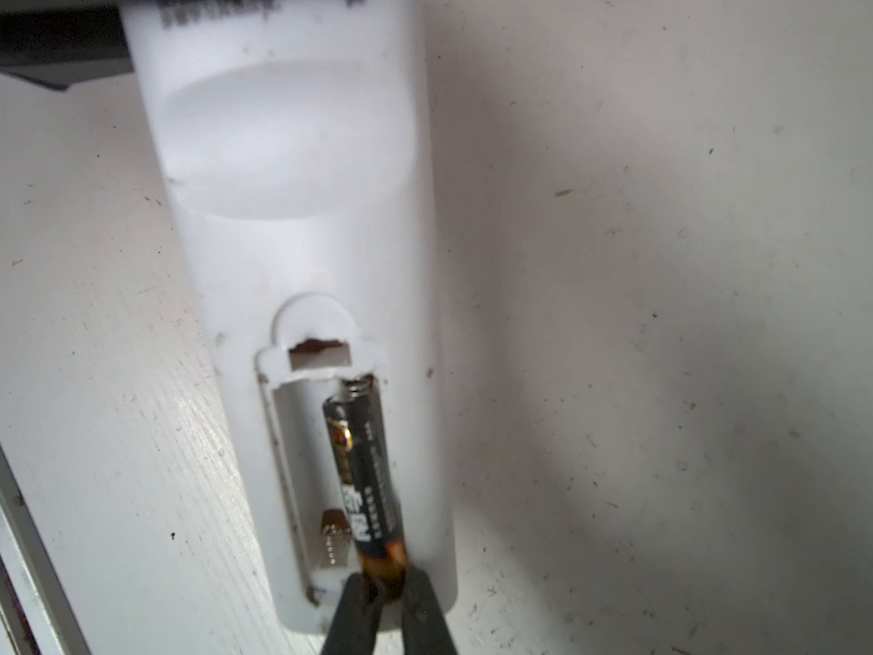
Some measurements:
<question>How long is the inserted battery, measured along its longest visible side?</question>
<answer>approximately 1.7 inches</answer>
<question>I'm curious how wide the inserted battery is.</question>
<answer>approximately 0.4 inches</answer>
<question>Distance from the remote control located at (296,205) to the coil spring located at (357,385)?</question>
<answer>approximately 1.3 inches</answer>
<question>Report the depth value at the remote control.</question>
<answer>approximately 3.0 inches</answer>
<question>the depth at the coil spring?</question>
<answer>approximately 3.4 inches</answer>
